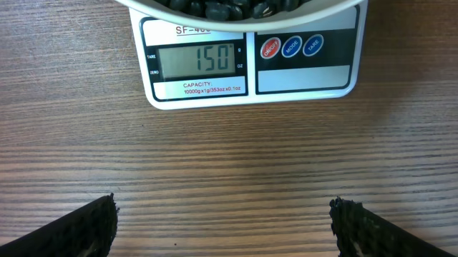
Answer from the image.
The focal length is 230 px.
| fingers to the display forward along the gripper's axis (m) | 0.092 |
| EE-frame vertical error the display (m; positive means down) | -0.045 |
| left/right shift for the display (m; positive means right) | -0.020 |
